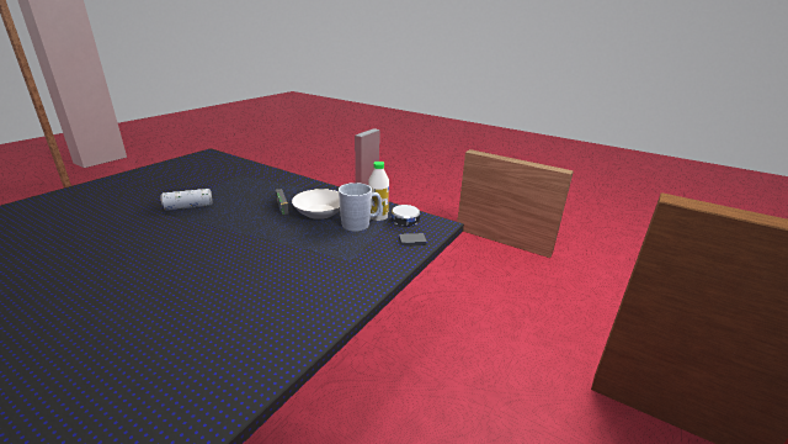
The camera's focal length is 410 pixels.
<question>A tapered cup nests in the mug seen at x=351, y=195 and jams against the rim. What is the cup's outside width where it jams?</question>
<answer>approx. 8.5 cm</answer>
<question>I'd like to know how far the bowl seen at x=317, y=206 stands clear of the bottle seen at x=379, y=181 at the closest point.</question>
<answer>approx. 6.8 cm</answer>
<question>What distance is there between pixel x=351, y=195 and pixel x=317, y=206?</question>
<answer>approx. 22.3 cm</answer>
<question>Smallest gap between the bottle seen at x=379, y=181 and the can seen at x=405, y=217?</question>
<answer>approx. 1.3 cm</answer>
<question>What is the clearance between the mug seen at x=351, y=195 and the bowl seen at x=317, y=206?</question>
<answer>approx. 1.2 cm</answer>
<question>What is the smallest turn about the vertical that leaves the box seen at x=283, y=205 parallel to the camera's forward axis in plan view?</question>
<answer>approx. 23°</answer>
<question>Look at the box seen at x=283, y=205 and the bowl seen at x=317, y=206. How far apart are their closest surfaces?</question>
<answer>approx. 1.5 cm</answer>
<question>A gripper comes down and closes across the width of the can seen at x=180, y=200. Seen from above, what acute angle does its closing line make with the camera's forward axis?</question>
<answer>approx. 21°</answer>
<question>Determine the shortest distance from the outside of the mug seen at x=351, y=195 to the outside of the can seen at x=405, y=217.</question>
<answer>approx. 3.5 cm</answer>
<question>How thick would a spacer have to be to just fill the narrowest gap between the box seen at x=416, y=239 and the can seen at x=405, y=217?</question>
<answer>approx. 5.7 cm</answer>
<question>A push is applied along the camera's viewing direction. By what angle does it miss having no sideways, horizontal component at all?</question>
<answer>approx. 63°</answer>
